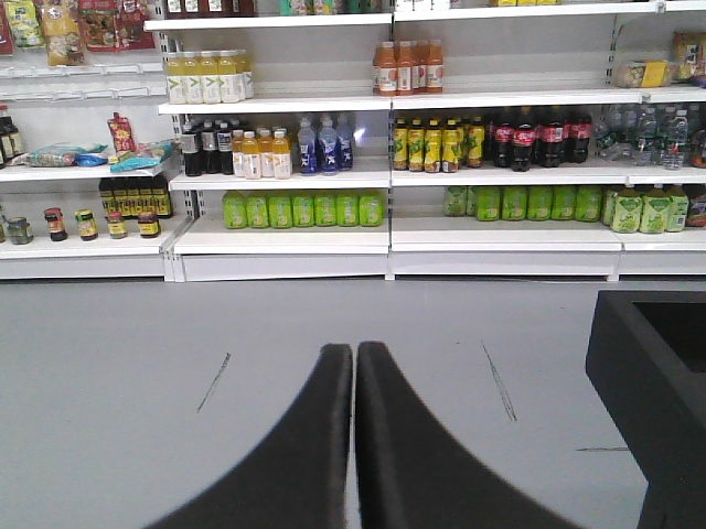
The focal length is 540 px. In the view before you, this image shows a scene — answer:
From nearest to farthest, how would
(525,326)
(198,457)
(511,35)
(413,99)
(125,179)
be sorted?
(198,457), (525,326), (413,99), (511,35), (125,179)

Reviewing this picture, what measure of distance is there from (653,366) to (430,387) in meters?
1.178

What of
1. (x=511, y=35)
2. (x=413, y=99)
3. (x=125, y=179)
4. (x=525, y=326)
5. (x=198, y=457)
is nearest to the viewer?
(x=198, y=457)

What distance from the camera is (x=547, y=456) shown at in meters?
1.339

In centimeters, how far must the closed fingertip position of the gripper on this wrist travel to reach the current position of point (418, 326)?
180.4

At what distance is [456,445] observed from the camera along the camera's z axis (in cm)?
7.8

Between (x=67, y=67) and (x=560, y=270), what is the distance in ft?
7.131

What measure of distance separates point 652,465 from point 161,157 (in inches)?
81.85

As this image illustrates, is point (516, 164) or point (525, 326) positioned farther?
point (516, 164)

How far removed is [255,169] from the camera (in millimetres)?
2143

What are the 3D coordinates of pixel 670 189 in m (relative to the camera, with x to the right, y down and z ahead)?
(1.241, -0.231, 2.141)

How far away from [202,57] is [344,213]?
811 mm

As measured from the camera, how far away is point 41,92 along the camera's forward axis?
236.2 cm

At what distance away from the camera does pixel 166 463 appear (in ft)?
4.460

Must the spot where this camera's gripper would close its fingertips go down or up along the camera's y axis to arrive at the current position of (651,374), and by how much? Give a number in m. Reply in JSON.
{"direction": "down", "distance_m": 0.075}

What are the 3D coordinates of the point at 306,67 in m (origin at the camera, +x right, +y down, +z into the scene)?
(-0.186, -0.750, 2.272)

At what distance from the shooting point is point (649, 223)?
213.5cm

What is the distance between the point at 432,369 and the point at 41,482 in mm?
1066

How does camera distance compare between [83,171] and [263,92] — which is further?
[263,92]

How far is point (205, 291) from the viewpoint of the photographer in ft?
7.180

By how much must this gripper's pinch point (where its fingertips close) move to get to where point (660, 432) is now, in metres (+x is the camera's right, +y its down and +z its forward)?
(0.251, 0.120, 0.328)

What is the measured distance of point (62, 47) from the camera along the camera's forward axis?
7.366 feet

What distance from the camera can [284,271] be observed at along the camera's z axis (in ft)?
7.324

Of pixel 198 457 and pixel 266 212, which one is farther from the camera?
pixel 266 212

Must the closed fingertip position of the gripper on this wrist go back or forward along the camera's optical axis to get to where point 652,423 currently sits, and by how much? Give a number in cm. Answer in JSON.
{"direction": "forward", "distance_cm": 34.0}

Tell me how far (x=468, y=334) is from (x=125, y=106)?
1.737 meters

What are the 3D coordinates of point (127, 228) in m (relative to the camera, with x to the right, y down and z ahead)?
(-0.971, -0.085, 2.387)
